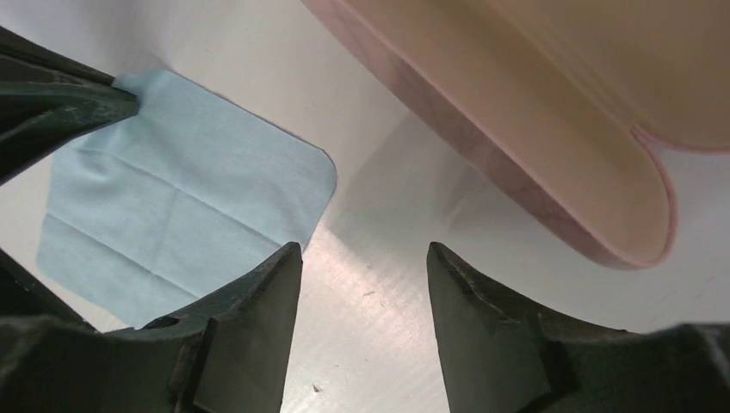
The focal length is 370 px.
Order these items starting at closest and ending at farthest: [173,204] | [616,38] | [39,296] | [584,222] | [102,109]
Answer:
[584,222] → [616,38] → [102,109] → [173,204] → [39,296]

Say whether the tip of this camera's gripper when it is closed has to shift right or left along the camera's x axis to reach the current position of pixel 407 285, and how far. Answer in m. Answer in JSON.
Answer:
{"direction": "right", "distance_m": 0.020}

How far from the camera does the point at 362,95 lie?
0.15 m

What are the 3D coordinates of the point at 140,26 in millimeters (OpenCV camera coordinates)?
(-102, -81, 165)

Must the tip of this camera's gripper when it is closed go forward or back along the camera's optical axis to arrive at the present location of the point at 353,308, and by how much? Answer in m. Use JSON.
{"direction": "forward", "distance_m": 0.028}

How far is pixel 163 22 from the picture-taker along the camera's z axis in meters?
0.16

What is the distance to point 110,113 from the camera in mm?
160

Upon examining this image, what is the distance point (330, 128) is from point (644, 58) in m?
0.12

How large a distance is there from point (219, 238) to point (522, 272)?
0.466 ft

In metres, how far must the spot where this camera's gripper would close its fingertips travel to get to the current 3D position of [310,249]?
0.04

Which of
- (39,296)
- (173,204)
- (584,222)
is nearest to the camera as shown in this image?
(584,222)

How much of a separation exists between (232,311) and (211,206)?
0.11 metres

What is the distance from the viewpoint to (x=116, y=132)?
0.18 meters

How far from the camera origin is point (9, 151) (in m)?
0.14

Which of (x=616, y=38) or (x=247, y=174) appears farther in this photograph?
(x=247, y=174)

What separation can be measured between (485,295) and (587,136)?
0.08 meters

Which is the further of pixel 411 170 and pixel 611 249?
pixel 411 170

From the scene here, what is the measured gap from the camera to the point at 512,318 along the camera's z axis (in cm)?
7.6

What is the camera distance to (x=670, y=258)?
146mm

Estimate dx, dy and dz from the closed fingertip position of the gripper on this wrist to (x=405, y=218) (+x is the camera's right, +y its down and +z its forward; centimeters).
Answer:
(1.8, -1.2, 1.3)

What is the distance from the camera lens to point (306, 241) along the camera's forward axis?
0.17 metres

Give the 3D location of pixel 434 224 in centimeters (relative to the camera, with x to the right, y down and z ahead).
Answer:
(2.8, 0.7, 16.0)

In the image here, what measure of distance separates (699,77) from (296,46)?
0.15 m

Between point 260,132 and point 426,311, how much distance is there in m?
0.11

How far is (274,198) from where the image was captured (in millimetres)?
172

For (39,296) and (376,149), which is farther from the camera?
(39,296)

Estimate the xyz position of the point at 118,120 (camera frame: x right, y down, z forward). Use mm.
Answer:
(-115, -40, 168)
